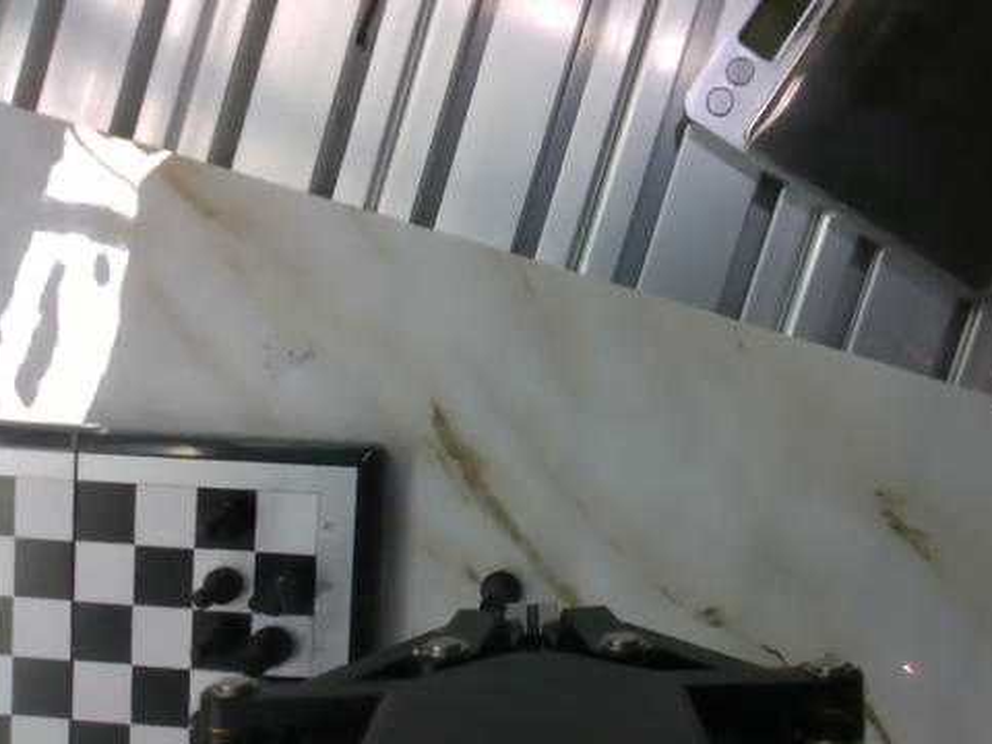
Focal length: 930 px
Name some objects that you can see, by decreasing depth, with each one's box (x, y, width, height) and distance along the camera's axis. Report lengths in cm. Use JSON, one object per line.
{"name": "black chess piece", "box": [479, 570, 44, 42], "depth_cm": 34.4}
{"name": "black chess piece", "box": [190, 618, 60, 47], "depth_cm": 34.1}
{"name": "black chess piece", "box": [200, 498, 54, 41], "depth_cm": 34.1}
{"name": "black chess piece", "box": [250, 570, 64, 46], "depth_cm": 33.9}
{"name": "black chess piece", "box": [192, 566, 52, 44], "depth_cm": 33.6}
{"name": "black chess piece", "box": [244, 626, 52, 52], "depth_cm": 33.5}

